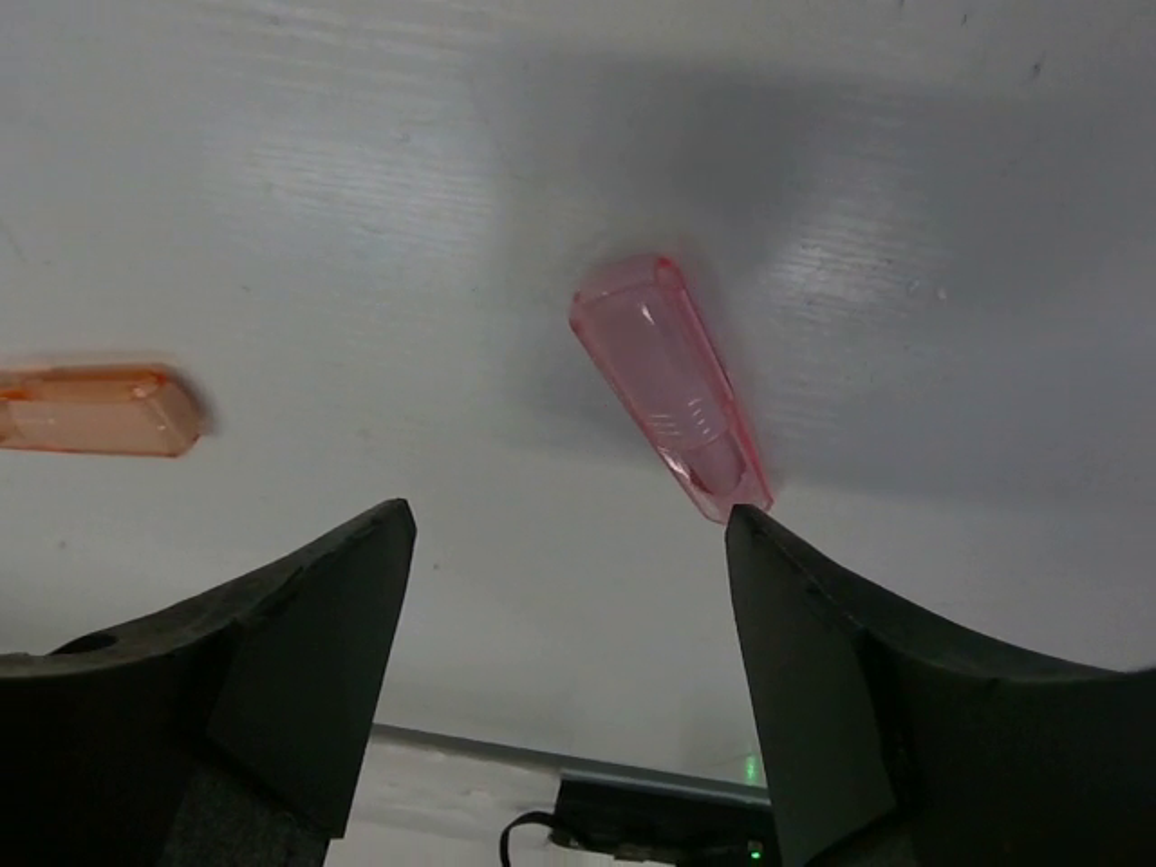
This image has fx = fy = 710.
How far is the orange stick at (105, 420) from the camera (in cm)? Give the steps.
Physical size ≈ 2.6 cm
Edge pixels: (105, 365), (105, 454)
Size in pixels = 454 − 365 = 89 px
Distance = focal length × physical size ÷ size in pixels = 710 × 2.6 ÷ 89 = 20.7 cm
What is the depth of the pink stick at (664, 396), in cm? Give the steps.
Physical size ≈ 2.6 cm
Edge pixels: (629, 413), (724, 369)
Size in pixels = √((724 − 629)² + (413 − 369)²) = 105 px
Distance = focal length × physical size ÷ size in pixels = 710 × 2.6 ÷ 105 = 17.6 cm
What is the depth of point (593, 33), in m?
0.128
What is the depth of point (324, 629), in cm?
10.4
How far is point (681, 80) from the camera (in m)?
0.131
